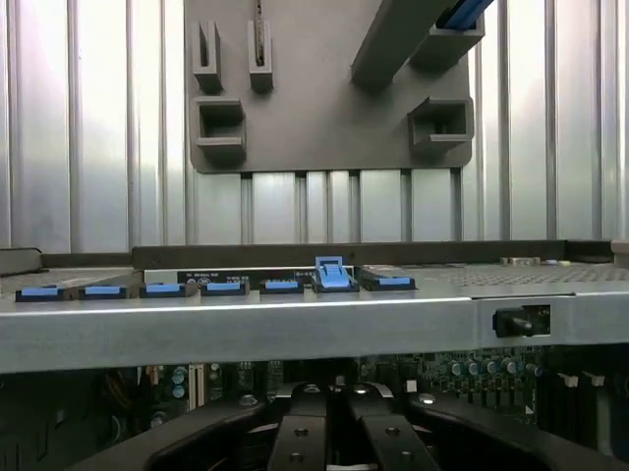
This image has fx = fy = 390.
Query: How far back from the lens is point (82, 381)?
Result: I'd say 186 millimeters.
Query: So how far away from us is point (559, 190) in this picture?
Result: The camera is 305 millimeters from point (559, 190).
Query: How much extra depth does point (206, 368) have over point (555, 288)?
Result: Something like 119 millimeters.
